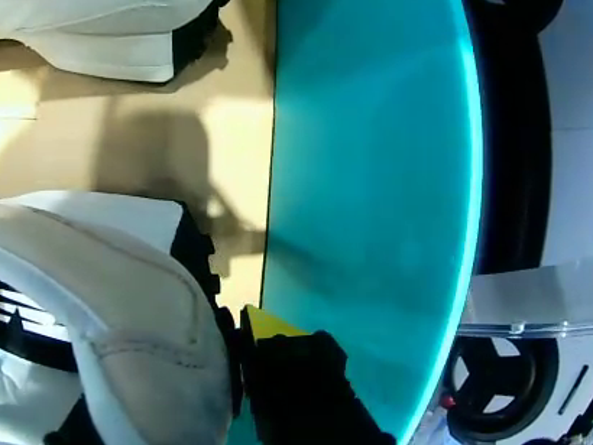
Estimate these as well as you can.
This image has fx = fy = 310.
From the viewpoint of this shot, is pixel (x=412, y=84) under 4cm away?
nope

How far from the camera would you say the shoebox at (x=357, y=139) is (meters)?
approx. 0.116m

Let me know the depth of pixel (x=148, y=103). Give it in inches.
approx. 5.9in

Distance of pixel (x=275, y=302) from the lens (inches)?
approx. 7.0in

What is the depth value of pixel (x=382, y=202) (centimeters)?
approx. 10.5cm

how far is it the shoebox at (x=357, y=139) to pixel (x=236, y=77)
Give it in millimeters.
approx. 99mm

